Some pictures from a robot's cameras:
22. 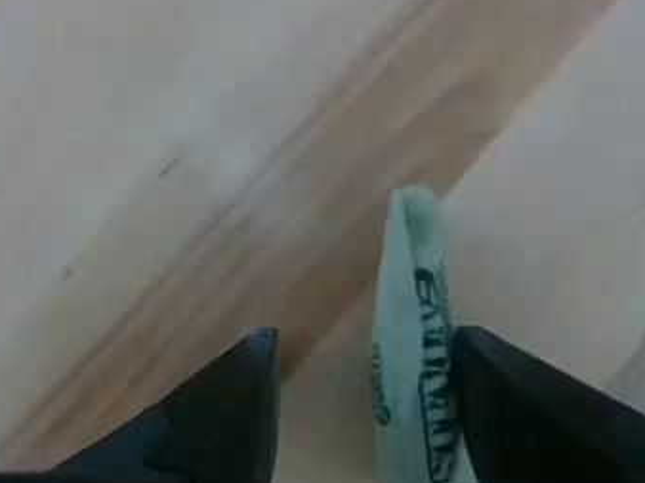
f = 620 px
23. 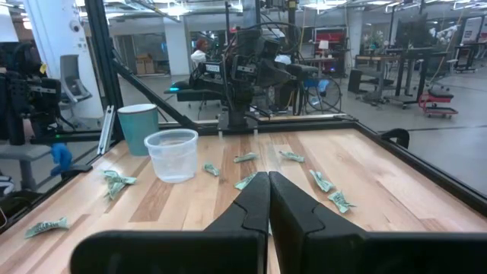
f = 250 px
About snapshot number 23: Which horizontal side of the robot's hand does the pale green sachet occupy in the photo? left
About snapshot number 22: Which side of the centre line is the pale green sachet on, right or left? right
